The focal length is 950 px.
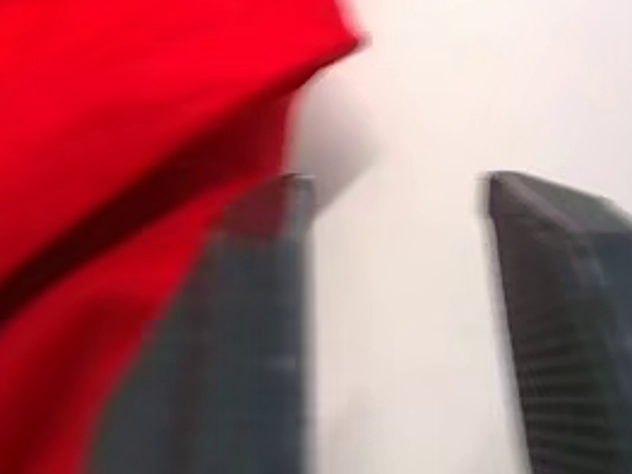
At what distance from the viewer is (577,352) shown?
0.07m

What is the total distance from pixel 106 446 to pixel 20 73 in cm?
7.9

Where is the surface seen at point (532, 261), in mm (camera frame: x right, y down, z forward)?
(19, 2, 85)

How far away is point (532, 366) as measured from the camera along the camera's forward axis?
8.6 centimetres

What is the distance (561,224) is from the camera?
0.08 m

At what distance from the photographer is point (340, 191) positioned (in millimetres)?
153

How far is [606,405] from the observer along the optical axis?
0.218 feet

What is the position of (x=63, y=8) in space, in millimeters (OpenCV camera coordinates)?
(-38, -34, 137)

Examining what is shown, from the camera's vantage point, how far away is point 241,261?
0.249 ft

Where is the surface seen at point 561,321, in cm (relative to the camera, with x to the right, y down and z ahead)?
(1.9, 0.7, 7.7)

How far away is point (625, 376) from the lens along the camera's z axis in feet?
0.21

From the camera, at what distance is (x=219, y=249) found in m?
0.08

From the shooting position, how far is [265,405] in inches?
2.54
